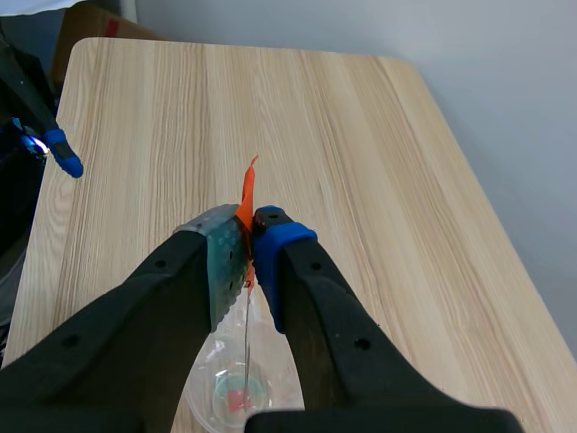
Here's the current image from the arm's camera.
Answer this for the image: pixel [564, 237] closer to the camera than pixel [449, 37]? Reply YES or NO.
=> NO
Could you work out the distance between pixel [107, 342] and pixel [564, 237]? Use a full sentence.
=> Pixel [107, 342] and pixel [564, 237] sit about 39.6 inches from each other.
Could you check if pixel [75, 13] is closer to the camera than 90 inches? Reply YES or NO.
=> YES
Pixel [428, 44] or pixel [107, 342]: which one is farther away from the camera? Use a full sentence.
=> Out of pixel [428, 44] and pixel [107, 342], the one further from the camera is pixel [428, 44].
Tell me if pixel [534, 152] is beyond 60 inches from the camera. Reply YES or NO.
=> NO
